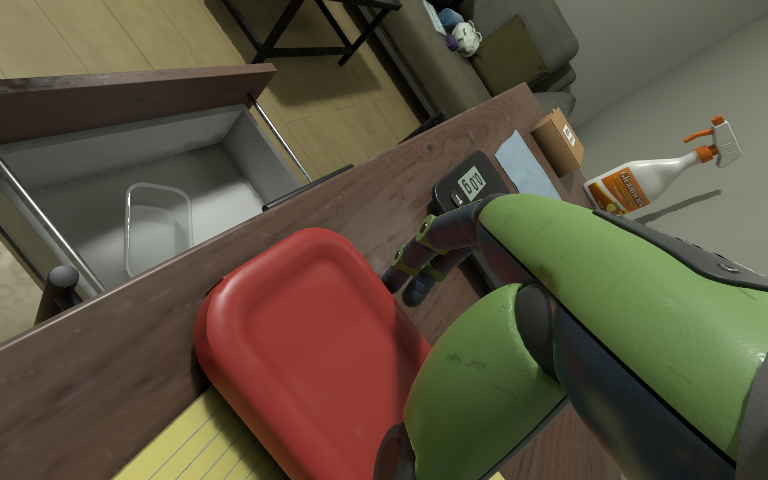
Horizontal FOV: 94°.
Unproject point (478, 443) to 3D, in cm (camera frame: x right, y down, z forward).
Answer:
(2.1, 4.4, 7.9)

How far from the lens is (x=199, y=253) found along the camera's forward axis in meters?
0.172

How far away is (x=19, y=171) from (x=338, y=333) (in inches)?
21.32

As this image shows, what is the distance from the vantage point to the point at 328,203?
0.246m

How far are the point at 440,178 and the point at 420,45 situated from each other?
187.3cm

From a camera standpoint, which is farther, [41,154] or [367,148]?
[367,148]

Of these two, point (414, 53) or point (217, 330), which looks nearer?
point (217, 330)

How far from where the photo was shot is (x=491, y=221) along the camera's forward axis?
0.357 ft

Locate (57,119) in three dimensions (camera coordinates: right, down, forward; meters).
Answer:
(-0.397, -0.146, 0.440)

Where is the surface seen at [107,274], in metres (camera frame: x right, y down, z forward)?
(-0.409, 0.051, 0.535)

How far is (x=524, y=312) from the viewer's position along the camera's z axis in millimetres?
77

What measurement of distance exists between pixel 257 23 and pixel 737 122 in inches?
68.02

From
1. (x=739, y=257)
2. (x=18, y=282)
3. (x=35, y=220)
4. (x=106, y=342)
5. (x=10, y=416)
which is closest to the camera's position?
(x=10, y=416)

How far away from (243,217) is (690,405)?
0.761m

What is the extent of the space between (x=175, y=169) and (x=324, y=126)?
0.994 meters

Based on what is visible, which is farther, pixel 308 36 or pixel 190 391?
pixel 308 36

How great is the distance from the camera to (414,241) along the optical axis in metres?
0.191

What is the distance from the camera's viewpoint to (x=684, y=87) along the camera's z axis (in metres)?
1.700

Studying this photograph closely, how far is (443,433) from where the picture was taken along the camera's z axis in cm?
8.2

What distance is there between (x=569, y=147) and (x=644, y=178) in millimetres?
214

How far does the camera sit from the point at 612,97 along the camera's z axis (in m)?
2.476

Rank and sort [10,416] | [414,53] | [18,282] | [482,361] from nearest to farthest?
[482,361], [10,416], [18,282], [414,53]

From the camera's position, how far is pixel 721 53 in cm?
184.7
